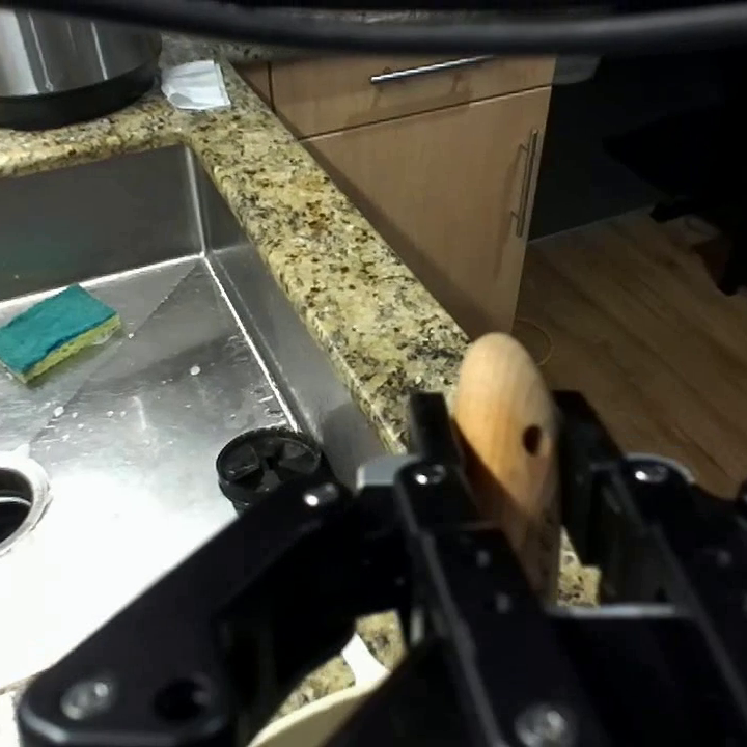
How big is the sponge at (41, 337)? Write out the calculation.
Physical span ≈ 11.1 cm
Edge pixels: (0, 360), (103, 303)
Apparent span = √((103 - 0)² + (360 - 303)²) = 118 px
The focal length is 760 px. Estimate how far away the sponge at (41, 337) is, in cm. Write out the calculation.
Depth = focal length · physical span / apparent span = 760 · 11.1 / 118 = 71.5 cm
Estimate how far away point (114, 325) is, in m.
0.764
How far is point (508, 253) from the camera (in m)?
1.424
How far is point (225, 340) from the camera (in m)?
0.759
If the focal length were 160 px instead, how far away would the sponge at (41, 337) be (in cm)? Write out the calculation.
Depth = focal length · physical span / apparent span = 160 · 11.1 / 118 = 15.1 cm
